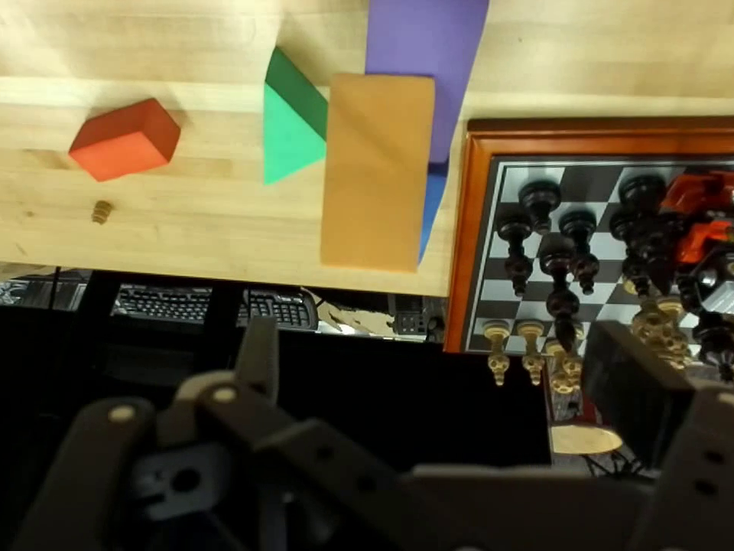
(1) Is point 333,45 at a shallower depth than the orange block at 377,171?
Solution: No.
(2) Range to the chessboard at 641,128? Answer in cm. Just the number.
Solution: 39.0
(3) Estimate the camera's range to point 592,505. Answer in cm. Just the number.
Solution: 9.0
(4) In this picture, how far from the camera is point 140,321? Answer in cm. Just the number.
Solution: 115.9
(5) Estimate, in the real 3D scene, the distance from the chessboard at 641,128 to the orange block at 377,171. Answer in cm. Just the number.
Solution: 26.3
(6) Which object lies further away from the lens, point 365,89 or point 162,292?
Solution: point 162,292
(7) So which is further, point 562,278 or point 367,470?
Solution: point 562,278
